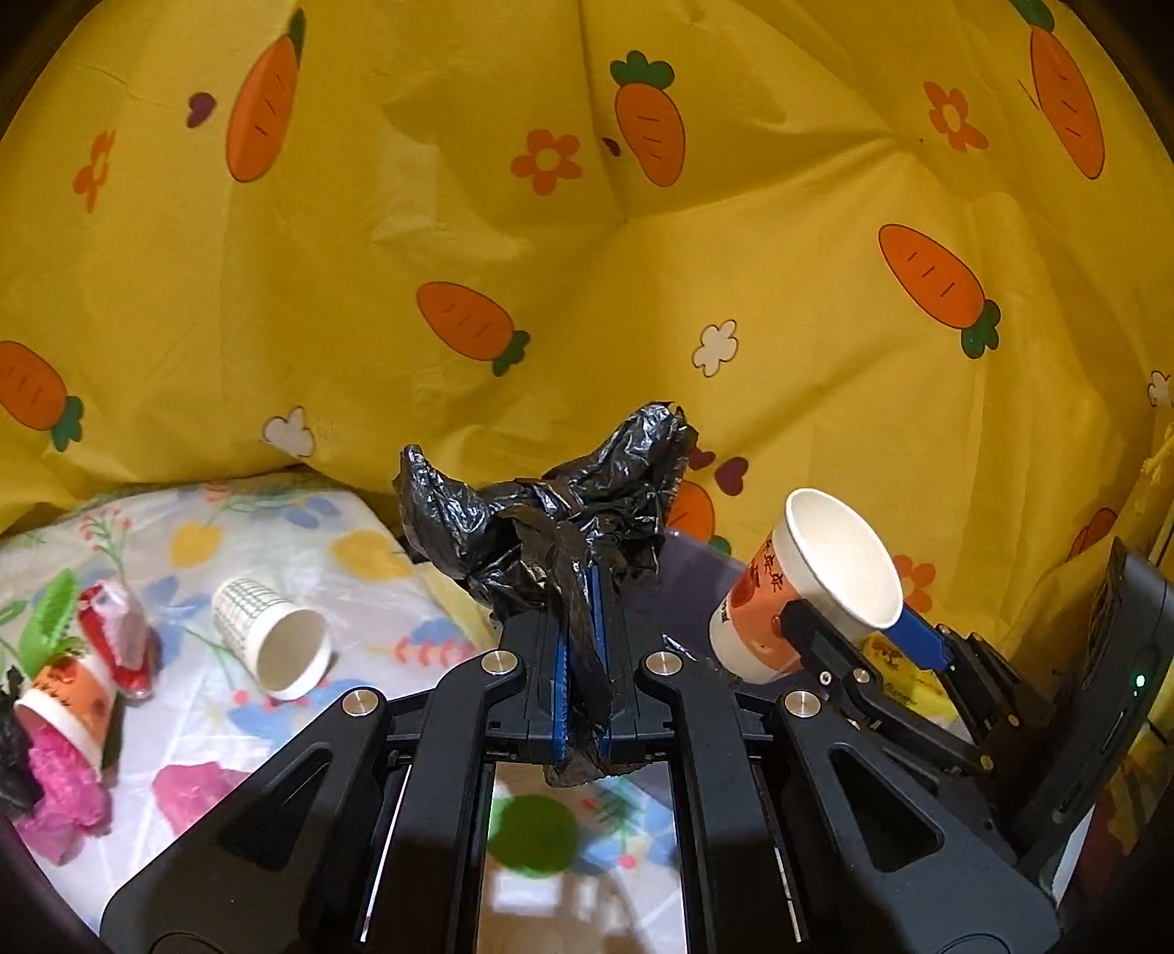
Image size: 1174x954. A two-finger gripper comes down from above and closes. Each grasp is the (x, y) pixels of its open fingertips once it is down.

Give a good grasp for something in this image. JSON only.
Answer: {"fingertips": [[225, 672], [282, 595]]}

